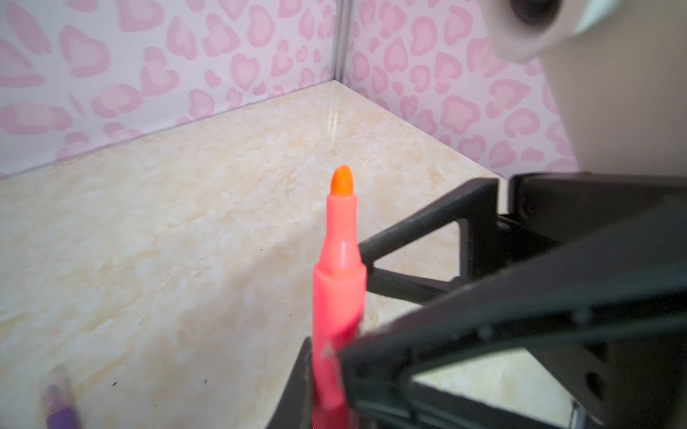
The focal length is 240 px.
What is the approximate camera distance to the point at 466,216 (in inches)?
4.38

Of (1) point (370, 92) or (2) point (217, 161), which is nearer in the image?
(2) point (217, 161)

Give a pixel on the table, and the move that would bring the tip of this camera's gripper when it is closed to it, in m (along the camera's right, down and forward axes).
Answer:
(149, 222), offset (-0.261, -0.039, 0.246)

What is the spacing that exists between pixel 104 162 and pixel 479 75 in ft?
2.382

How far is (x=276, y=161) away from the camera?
1.491ft

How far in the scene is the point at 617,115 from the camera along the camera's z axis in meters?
0.070

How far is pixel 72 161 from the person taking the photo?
0.394 meters

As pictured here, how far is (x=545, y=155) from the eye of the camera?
488mm

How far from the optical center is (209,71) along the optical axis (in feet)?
1.655

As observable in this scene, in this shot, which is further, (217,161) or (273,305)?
(217,161)

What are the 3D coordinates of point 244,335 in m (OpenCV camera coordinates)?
(-0.099, 0.125, 0.266)

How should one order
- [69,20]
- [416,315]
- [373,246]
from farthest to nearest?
1. [69,20]
2. [373,246]
3. [416,315]

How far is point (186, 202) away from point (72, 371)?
0.212m

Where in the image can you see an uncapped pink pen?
(339, 286)

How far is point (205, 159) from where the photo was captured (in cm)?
43.5

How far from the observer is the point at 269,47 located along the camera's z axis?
567 mm

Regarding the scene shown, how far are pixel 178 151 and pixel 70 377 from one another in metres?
0.333

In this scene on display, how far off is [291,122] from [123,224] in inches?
13.88

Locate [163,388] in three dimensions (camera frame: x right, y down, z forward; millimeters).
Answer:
(-162, 155, 229)

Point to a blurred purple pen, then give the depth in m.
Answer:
(61, 412), 0.202 m
